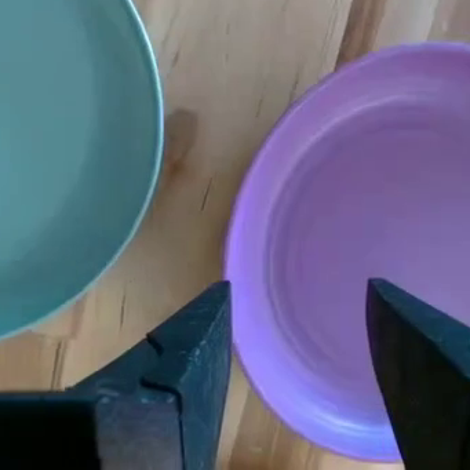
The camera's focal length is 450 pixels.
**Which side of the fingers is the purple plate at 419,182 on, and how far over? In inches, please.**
Roughly 2.9 inches right for the purple plate at 419,182.

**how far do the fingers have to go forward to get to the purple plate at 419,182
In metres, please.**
0.133 metres from the fingertips.

